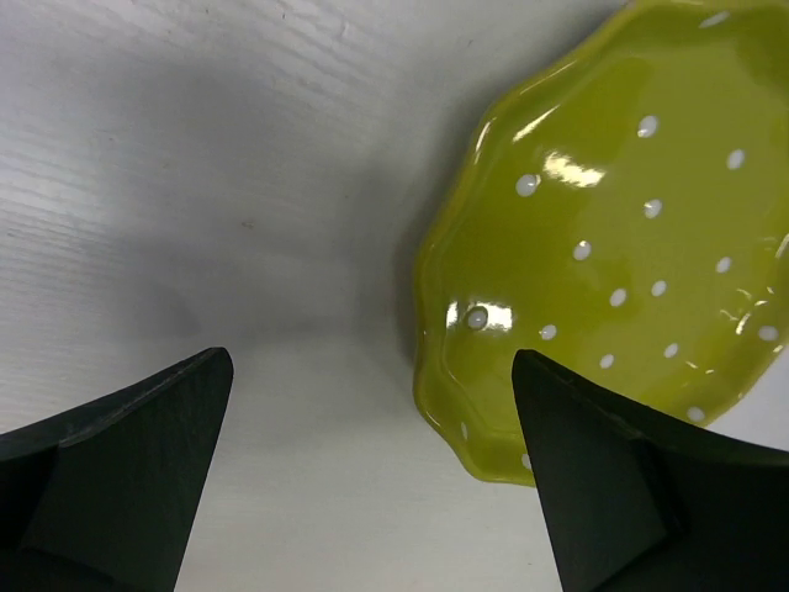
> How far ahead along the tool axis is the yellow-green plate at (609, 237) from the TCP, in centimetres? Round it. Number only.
5
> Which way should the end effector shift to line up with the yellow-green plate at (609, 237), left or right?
right
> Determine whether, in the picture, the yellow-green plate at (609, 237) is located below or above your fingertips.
above
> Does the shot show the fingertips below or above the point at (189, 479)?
above
